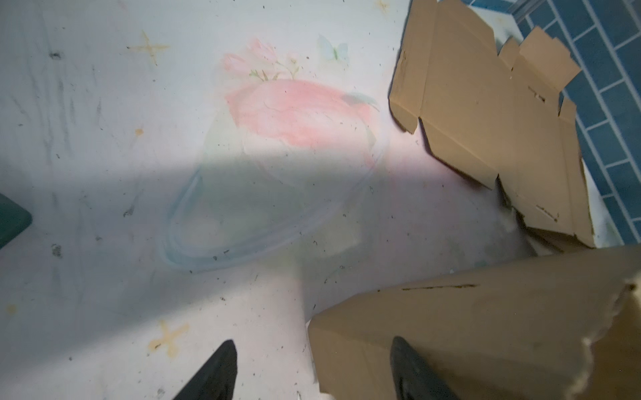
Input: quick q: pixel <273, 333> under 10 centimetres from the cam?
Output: nope
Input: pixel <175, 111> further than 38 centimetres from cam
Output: nope
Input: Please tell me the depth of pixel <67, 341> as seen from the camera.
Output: 13.4 centimetres
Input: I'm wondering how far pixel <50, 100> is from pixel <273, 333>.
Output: 22.5 centimetres
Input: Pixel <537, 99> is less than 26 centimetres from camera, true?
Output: nope
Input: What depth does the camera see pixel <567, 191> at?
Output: 42.9 centimetres
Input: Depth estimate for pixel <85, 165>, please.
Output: 15.7 centimetres
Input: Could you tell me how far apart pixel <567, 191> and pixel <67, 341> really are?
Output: 71.2 centimetres
